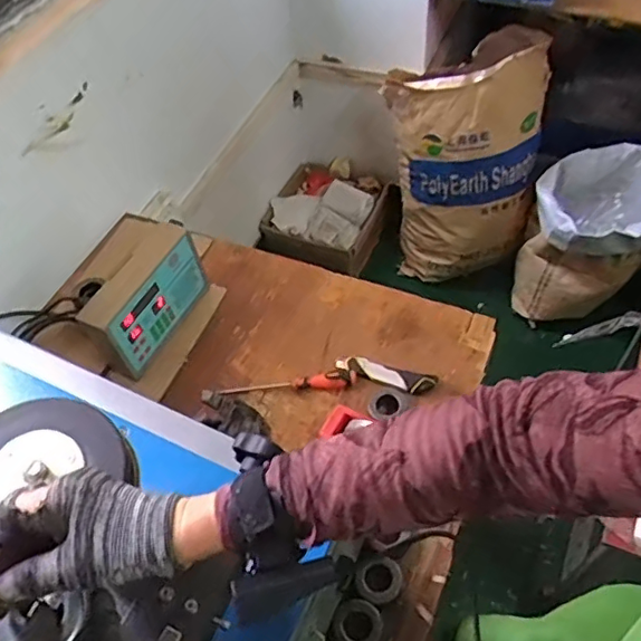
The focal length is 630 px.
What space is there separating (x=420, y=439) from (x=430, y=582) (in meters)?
0.514

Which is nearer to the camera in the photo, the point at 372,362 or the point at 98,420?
the point at 98,420

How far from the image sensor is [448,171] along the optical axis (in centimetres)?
159.5

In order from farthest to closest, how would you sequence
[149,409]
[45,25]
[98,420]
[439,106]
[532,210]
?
1. [532,210]
2. [439,106]
3. [45,25]
4. [149,409]
5. [98,420]

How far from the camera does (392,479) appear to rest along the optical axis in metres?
0.393

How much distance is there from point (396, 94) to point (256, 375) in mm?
845

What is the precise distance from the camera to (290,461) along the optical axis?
41.7cm

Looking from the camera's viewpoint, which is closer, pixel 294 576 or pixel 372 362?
pixel 294 576

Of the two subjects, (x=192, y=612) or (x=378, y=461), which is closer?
(x=378, y=461)

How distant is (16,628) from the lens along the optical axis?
1.410 feet

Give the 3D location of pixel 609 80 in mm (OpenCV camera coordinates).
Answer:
(921, -764, 2004)

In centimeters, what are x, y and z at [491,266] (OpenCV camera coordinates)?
(48.0, -15.2, 175.8)

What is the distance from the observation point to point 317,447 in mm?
424

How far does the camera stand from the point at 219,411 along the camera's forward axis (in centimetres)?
95.7

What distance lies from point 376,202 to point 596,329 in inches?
36.73

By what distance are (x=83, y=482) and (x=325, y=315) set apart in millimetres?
732

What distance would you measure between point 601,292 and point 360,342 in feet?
3.006

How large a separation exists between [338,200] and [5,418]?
1.443m

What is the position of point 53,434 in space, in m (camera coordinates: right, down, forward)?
(-0.215, 0.092, 0.506)

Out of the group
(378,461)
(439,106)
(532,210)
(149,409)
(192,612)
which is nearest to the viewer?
(378,461)

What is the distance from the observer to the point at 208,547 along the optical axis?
15.99 inches

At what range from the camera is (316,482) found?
407 millimetres

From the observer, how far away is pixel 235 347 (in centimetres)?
108.6
